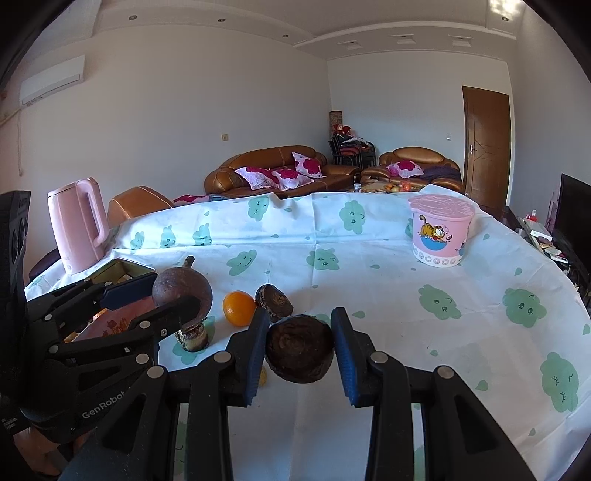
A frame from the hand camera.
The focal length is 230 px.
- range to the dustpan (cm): no dustpan visible
- cloud-print cloth position in the image: (406,315)
- relative depth the spot at pixel (176,209) wrt the pink lidded bucket seen at (441,231) (cm): 20.1
- dark brown shrivelled fruit in view: YES
- the spot at pixel (201,275)/the spot at pixel (478,268) farther from lens: spot at pixel (478,268)
